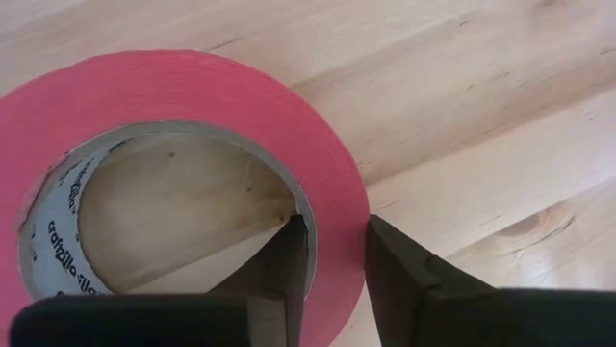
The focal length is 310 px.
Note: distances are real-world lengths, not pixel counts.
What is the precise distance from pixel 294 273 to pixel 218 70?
54 mm

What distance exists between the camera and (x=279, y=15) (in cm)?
10.5

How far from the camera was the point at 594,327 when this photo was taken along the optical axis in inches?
1.39

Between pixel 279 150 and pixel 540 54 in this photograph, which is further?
pixel 540 54

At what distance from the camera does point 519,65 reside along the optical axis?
4.92 inches

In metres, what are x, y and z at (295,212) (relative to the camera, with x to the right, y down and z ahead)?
(-0.004, 0.014, 0.121)

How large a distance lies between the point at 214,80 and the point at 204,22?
34mm

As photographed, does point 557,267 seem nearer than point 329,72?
No

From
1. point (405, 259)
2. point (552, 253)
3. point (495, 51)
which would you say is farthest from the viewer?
point (552, 253)

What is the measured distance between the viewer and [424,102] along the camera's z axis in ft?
0.400

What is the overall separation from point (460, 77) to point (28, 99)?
0.453 feet

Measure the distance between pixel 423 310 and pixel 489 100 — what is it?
0.332ft

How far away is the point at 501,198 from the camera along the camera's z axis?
0.140 meters

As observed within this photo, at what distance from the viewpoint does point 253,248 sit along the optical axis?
125mm

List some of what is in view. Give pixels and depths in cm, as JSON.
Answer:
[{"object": "red tape roll", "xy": [192, 87], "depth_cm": 8.1}]

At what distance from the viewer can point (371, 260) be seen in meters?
0.091

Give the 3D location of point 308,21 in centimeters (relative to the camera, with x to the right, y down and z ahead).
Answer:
(0.1, -5.3, 10.7)

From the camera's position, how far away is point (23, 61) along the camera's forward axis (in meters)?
0.096
